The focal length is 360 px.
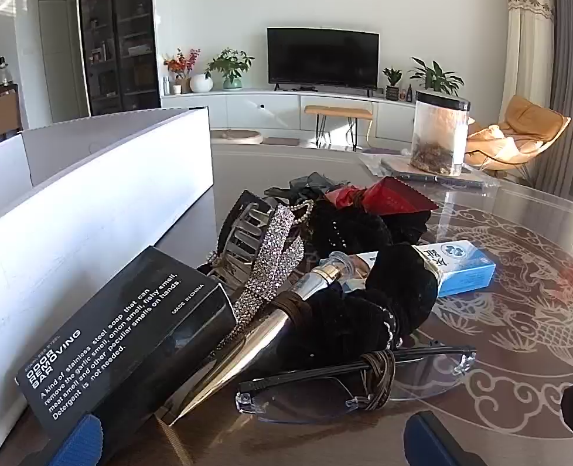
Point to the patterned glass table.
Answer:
[524, 315]

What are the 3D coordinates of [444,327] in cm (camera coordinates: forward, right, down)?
(22.1, 10.8, 5.9)

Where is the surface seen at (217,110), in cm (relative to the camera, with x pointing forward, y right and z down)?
(286.4, -54.2, -104.0)

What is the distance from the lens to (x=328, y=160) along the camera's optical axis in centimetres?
54.8

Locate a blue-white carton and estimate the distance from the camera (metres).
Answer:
(465, 271), 0.243 metres

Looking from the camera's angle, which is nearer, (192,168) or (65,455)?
(65,455)

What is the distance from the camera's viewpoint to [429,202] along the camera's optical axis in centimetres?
24.1

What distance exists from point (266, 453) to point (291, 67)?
2.991m

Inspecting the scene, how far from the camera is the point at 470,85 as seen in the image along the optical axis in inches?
100.15

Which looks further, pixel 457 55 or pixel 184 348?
pixel 457 55

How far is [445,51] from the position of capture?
8.118ft

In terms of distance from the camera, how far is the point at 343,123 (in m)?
2.665

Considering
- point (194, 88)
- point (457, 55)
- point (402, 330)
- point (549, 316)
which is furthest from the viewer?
point (194, 88)

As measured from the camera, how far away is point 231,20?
2662mm

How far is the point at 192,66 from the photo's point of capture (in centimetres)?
286.6

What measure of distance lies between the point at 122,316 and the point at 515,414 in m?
0.217

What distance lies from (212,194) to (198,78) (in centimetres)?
279.4

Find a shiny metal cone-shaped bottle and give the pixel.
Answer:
(254, 350)

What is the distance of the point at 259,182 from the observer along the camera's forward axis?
45.0cm

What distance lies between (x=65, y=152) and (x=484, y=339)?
0.511 m

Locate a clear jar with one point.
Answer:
[439,133]
